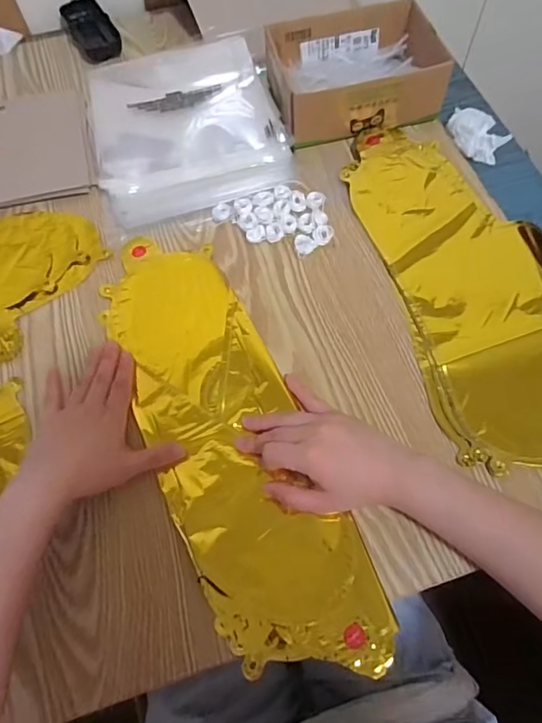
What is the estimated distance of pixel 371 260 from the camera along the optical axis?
1.664ft

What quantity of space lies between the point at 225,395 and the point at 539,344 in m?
0.289

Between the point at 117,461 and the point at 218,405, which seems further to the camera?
the point at 218,405

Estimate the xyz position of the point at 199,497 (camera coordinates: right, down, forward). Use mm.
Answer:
(-60, 113, 404)

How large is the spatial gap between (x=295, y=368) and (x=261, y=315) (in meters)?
0.066

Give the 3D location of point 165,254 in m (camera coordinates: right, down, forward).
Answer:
(-0.112, -0.113, 0.514)

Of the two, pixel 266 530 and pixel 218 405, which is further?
pixel 218 405

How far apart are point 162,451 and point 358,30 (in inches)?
21.64

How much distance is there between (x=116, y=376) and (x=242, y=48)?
1.491ft

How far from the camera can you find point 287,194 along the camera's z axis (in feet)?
1.749

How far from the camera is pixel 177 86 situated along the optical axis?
60.4 cm

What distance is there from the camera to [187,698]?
1.504 feet

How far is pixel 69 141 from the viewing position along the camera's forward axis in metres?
0.604

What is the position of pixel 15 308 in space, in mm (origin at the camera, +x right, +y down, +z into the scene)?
(-260, -54, 495)

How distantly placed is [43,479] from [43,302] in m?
0.205

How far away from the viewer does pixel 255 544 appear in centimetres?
38.9

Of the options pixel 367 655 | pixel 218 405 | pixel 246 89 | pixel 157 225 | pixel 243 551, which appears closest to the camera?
pixel 367 655

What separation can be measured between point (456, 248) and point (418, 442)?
0.709 feet

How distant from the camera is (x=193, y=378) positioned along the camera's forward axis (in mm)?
452

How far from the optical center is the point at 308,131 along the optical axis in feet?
1.835

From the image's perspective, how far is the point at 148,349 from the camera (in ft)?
1.523

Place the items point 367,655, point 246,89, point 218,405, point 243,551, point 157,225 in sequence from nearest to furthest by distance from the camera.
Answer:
point 367,655
point 243,551
point 218,405
point 157,225
point 246,89

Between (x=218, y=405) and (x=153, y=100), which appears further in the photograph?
(x=153, y=100)
